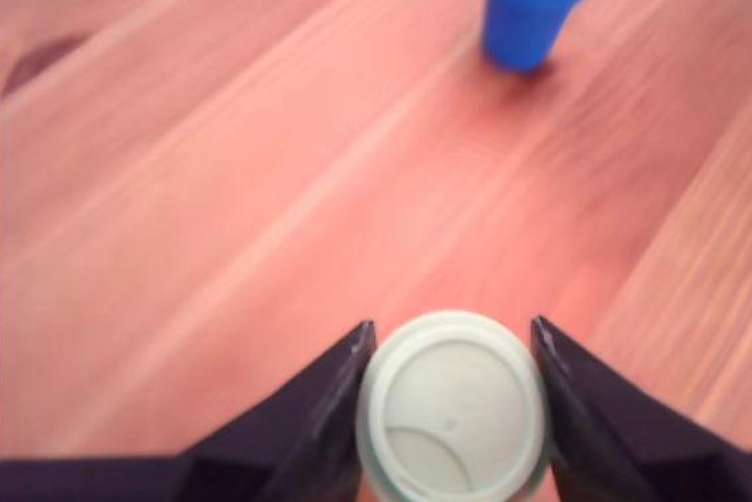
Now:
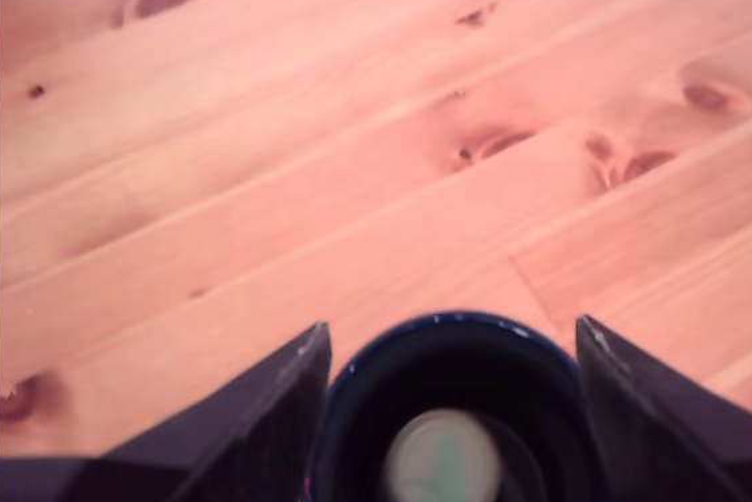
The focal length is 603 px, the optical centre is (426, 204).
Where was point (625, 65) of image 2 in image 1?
out of view
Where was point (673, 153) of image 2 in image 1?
[86, 35]
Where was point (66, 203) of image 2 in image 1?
out of view
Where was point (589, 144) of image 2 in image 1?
out of view
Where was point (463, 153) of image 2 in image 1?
out of view
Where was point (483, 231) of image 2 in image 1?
out of view
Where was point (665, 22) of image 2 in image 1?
out of view
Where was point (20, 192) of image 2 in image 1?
out of view
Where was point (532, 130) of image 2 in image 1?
out of view
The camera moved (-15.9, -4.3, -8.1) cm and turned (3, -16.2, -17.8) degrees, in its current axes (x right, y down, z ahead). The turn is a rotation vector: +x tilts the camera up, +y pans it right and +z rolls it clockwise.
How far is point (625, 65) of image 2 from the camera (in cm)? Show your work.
Same point in image 1: out of view, so can't triangulate
Depth by eye ≈ 34.2 cm
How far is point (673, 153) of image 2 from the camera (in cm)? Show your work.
Same point in image 1: (86, 35)
Lens distortion: small
Corrected for the turn = (86, 35) rotated by (-3, 16.2, 17.8) degrees = (339, 22)
Disparity in x = 339 − 673 = -334 px
Pixels from centre = 339 − 426 = -87 px
Depth = (focal length × move right − pixels from centre × move ahead) ÷ disparity = (603 × (-15.9) − (-87) × (-8.1)) ÷ (-334) = (-9587.7 − 704.7) ÷ (-334) = -10292.4 ÷ (-334) = 30.8 cm
